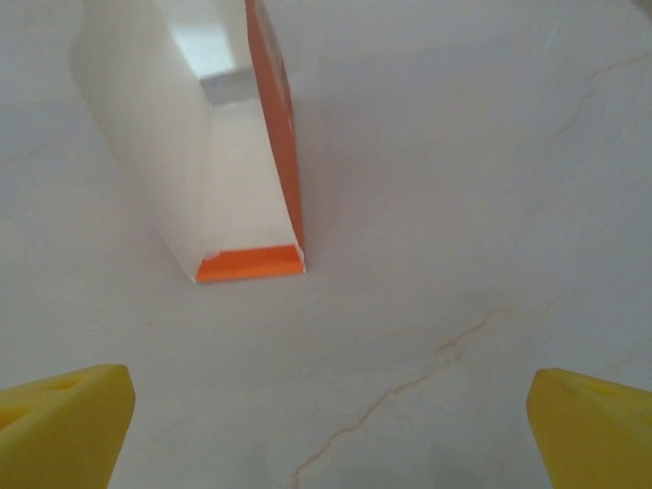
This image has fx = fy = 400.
Roughly how far is the point at (265,413) from the point at (221,71) in the actual scene (inches)? Answer: approx 7.7in
Is the point at (235,126) or is the point at (525,390) the farther one from the camera? Answer: That's the point at (235,126).
Please estimate how far the point at (525,390) lies from the point at (518,300). Report lengths in inches. Answer: Estimated: 1.5in.
